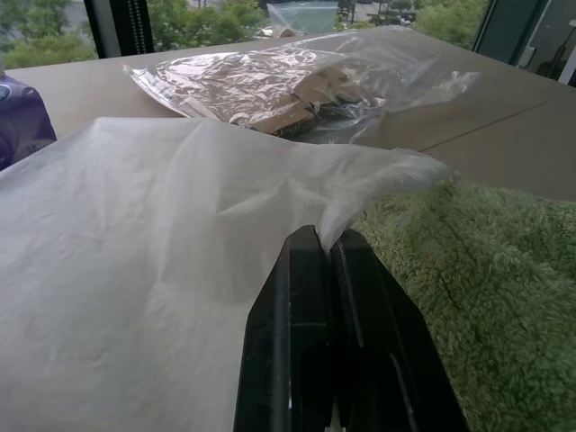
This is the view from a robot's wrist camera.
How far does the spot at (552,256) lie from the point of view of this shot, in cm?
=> That's 10.2 cm.
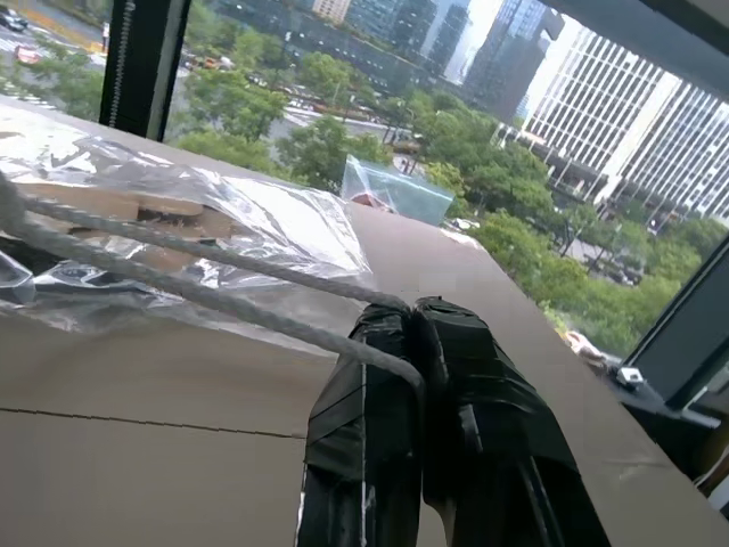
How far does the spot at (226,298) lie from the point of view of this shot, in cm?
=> That's 7.1 cm.
